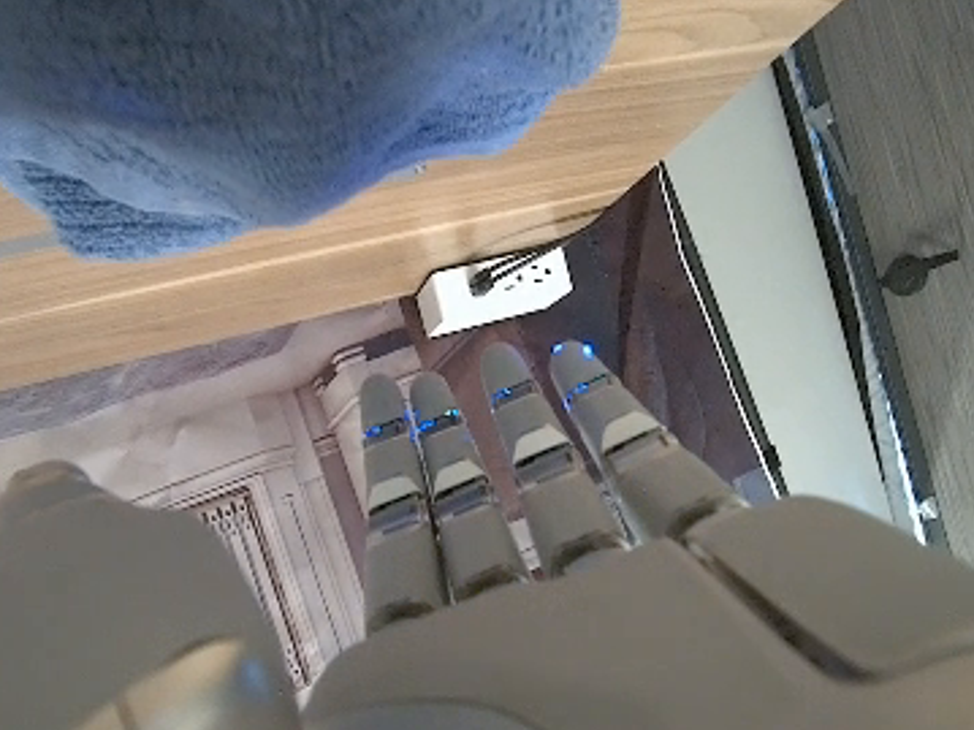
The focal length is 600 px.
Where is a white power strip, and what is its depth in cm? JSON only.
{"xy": [527, 291], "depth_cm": 60.5}
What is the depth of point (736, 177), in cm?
160.4
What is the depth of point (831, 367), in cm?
163.4
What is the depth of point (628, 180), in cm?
49.9
